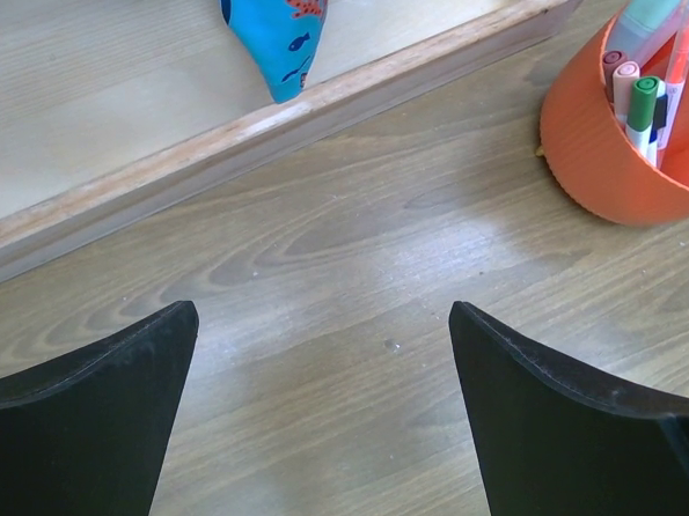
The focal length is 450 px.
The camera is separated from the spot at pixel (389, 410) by 31.7 centimeters.
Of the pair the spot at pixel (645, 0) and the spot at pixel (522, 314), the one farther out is the spot at pixel (522, 314).
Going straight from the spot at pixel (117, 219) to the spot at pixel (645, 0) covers 35.7 centimeters.
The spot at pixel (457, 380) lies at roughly 32.7 centimeters from the camera.
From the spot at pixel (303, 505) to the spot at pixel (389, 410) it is 8.4 centimeters.
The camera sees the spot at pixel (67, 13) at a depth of 33.4 centimeters.
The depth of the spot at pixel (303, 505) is 29.9 centimeters.
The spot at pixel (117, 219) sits 30.1 centimeters from the camera.
